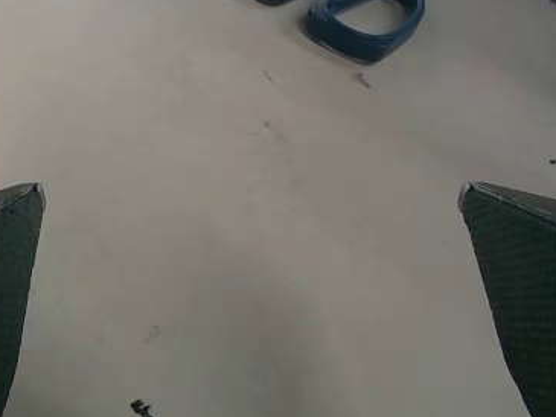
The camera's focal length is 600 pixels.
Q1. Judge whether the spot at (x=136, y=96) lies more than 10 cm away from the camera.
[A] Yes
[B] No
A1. [A]

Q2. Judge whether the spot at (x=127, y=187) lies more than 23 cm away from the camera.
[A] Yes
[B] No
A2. [B]

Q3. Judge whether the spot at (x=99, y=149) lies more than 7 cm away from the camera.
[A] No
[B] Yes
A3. [B]

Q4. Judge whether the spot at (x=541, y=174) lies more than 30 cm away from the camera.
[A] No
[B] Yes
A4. [A]

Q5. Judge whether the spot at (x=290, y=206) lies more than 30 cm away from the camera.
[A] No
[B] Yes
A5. [A]

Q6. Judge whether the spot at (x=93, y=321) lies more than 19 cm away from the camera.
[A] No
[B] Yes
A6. [A]

